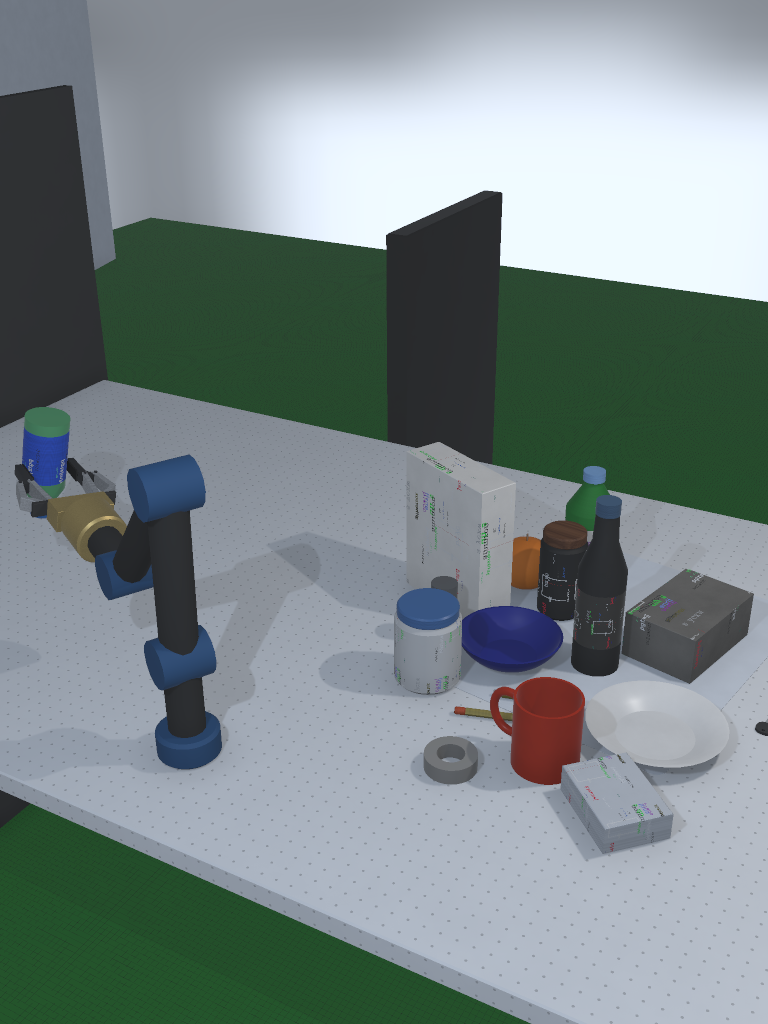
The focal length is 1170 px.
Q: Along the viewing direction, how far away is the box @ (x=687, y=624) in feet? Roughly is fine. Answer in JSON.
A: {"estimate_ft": 5}
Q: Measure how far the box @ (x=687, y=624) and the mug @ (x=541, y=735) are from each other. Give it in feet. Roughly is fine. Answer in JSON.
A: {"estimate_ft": 1}
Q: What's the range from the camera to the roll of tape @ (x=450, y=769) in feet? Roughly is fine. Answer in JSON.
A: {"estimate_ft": 4}
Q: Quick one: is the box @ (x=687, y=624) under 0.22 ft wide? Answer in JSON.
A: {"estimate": false}
